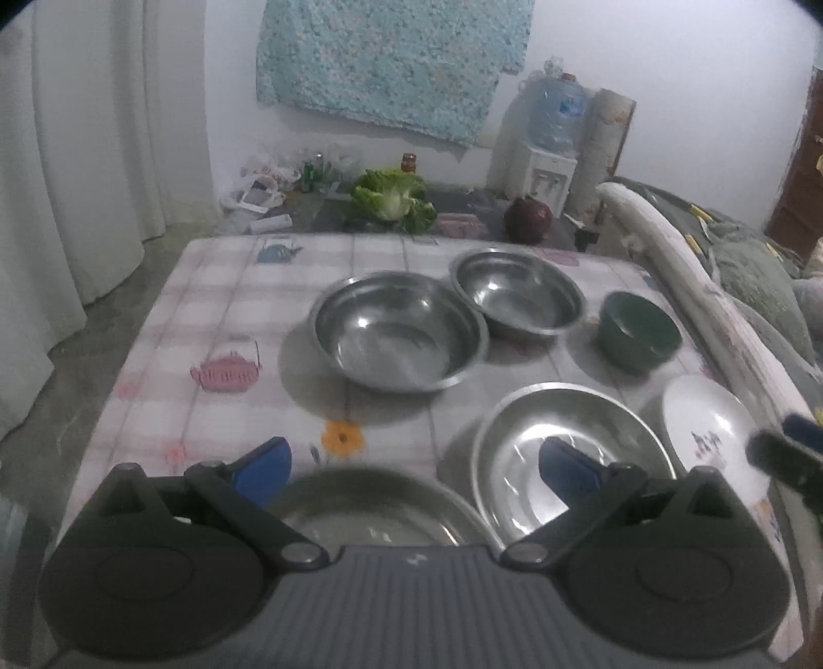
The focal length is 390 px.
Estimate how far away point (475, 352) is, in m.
0.350
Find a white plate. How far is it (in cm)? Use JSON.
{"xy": [707, 426], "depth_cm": 35.5}
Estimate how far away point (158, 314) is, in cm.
39.3
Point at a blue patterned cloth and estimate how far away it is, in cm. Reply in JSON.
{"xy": [418, 66], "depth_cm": 157.2}
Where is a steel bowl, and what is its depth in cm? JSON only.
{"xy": [392, 331], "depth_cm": 41.5}
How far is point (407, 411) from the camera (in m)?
0.344
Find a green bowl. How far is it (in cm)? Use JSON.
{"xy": [641, 349], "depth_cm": 37.8}
